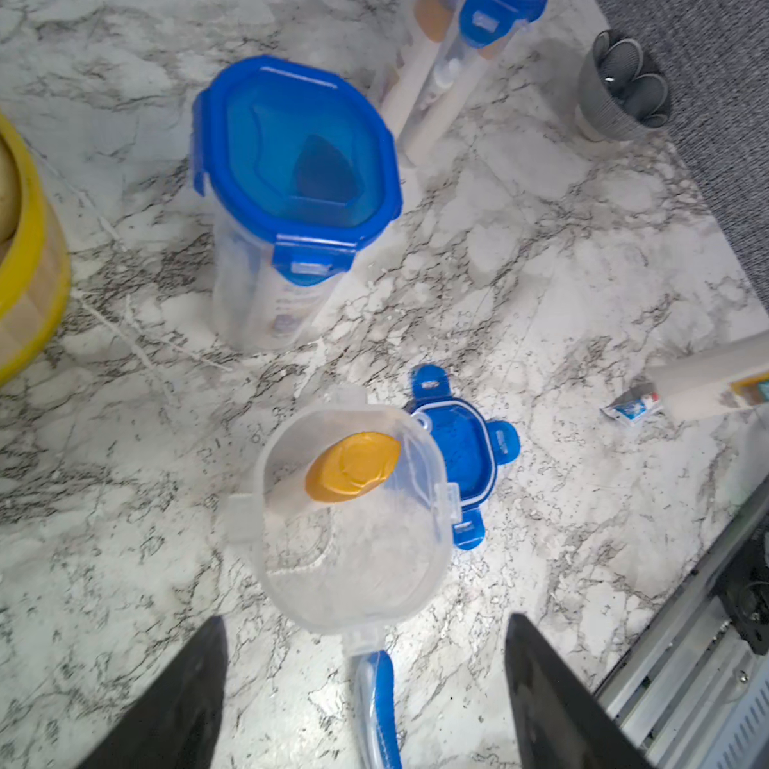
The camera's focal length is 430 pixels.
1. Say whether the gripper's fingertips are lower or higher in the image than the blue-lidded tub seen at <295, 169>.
Lower.
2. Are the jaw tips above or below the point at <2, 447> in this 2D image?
Below.
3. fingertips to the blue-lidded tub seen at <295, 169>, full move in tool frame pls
2.5 centimetres to the left, 8.5 centimetres up, 12.8 centimetres forward.
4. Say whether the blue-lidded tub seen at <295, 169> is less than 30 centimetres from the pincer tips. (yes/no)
Yes.
